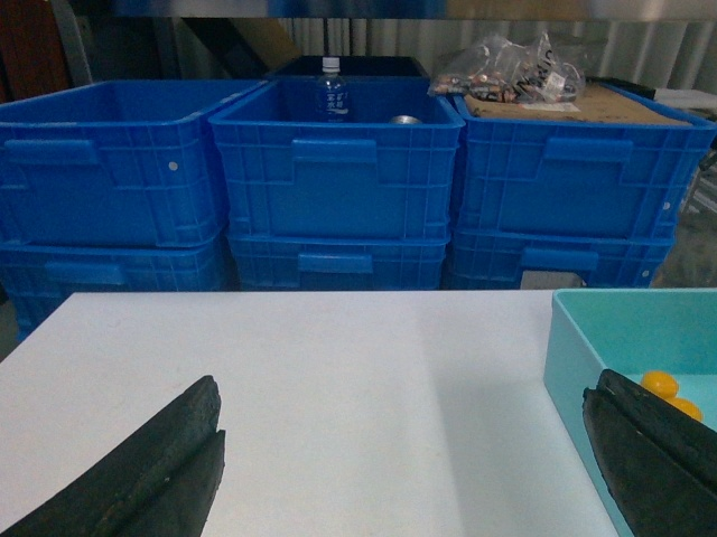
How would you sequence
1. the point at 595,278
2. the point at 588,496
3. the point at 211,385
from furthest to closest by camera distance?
the point at 595,278 → the point at 588,496 → the point at 211,385

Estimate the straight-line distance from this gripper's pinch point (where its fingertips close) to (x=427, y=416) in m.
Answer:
0.338

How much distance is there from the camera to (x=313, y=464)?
0.373 metres

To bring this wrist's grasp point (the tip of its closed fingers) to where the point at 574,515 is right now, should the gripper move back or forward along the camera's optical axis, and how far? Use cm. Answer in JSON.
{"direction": "forward", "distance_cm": 23.4}

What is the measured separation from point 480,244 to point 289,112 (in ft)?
1.661

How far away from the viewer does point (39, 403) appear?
0.433 metres

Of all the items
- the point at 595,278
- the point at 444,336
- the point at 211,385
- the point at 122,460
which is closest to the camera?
the point at 122,460

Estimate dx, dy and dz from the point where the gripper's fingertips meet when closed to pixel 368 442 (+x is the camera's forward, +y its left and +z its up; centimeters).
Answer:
(29.2, 1.0, -11.8)

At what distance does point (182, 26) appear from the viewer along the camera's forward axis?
4.189 feet

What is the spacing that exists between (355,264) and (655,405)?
54.7 centimetres

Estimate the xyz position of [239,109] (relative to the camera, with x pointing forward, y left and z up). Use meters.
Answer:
(0.632, 0.182, 0.240)

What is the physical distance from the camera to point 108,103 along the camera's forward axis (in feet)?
2.688

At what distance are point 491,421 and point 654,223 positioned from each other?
416mm

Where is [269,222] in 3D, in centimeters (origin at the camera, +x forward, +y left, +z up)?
(61.7, 13.6, 7.9)

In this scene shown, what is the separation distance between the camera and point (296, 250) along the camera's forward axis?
2.072 ft

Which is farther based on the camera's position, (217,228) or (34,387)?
(217,228)

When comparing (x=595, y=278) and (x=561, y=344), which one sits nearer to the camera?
(x=561, y=344)

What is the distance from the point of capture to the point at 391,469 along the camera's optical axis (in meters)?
0.369

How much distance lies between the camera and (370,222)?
0.613 meters

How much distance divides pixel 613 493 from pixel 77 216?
2.143 feet

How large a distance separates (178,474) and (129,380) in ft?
1.429

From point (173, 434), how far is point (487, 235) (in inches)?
24.06

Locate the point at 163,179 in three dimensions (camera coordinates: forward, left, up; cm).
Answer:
(54.4, 24.9, 12.1)

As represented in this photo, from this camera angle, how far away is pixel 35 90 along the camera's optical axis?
34.13 inches

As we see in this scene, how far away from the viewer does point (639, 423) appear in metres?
0.084

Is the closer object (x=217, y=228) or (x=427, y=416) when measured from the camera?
(x=427, y=416)

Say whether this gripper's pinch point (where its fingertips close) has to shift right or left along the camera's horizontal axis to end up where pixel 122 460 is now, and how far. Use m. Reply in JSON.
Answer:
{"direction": "left", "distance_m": 0.050}
